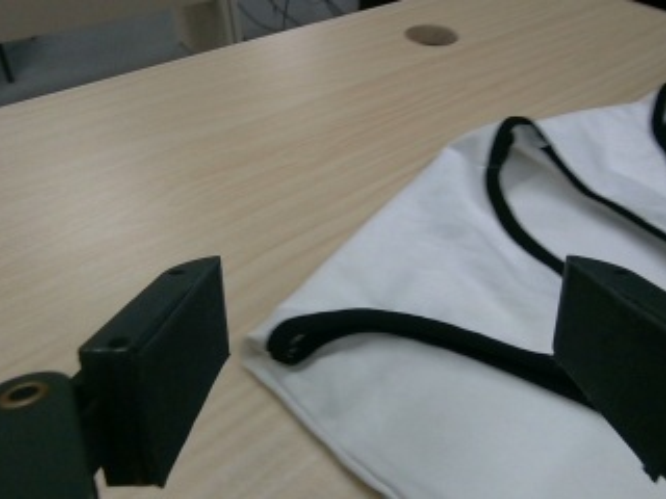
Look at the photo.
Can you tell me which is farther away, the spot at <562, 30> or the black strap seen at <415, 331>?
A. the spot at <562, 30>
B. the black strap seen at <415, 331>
A. the spot at <562, 30>
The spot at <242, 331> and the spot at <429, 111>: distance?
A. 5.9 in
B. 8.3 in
B. 8.3 in
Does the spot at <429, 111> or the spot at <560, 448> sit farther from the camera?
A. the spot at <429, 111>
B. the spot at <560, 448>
A. the spot at <429, 111>
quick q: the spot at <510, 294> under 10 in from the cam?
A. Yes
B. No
A. Yes
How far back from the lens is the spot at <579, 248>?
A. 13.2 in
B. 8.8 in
B. 8.8 in
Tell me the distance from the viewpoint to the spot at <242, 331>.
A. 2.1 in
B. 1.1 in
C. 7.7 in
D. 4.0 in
C. 7.7 in
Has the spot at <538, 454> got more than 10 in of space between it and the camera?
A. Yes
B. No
B. No
